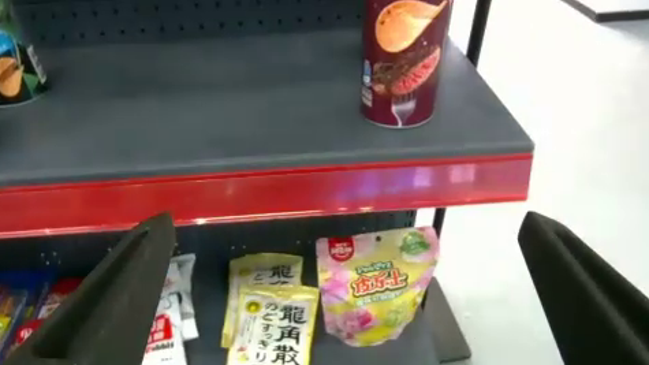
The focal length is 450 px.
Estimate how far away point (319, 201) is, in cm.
36.3
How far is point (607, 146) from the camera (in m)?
2.070
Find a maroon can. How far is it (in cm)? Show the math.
Pixel: (405, 59)
Endpoints: (363, 60), (439, 63)
Apparent size = sqrt((439 - 363)**2 + (63 - 60)**2) = 76 px
Physical size ~ 6.0 cm
Depth = focal length * physical size / apparent size = 450 * 6.0 / 76 = 35.5 cm
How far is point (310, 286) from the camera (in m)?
0.817
